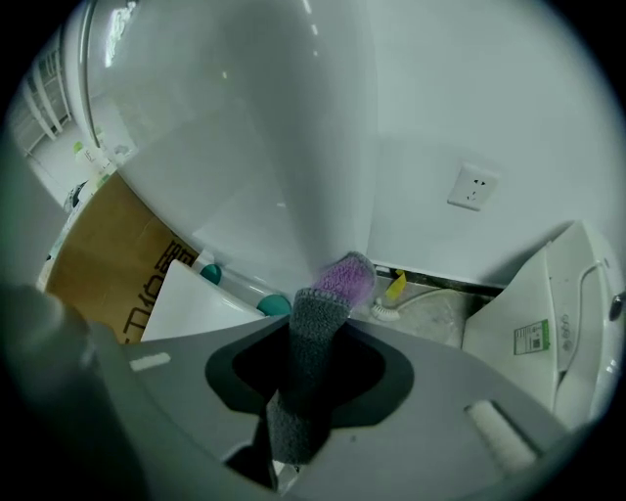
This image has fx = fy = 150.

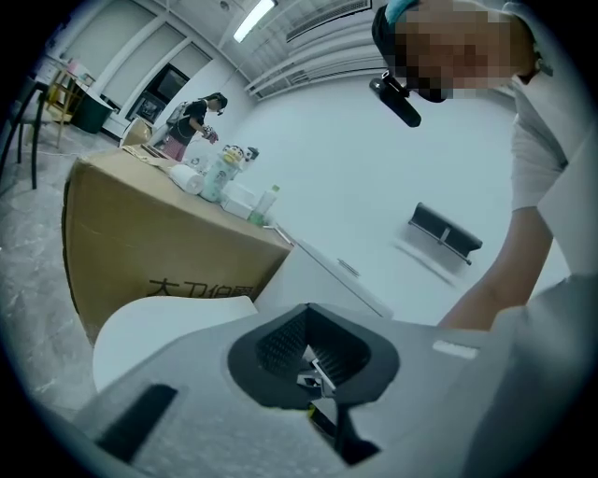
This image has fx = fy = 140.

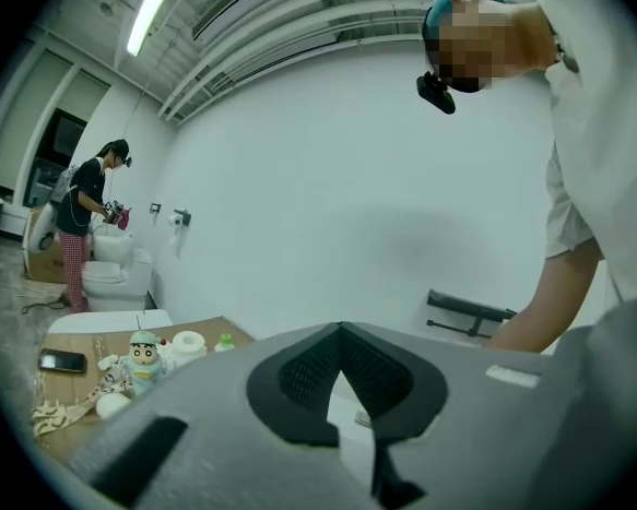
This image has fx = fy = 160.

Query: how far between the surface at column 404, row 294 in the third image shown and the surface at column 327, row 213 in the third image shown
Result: Roughly 405 mm
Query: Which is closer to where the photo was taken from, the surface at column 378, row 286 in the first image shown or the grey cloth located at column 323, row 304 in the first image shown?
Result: The grey cloth located at column 323, row 304 in the first image shown
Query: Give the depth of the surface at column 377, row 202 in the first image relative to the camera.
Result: Roughly 333 mm
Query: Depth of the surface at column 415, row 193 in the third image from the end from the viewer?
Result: Roughly 272 mm
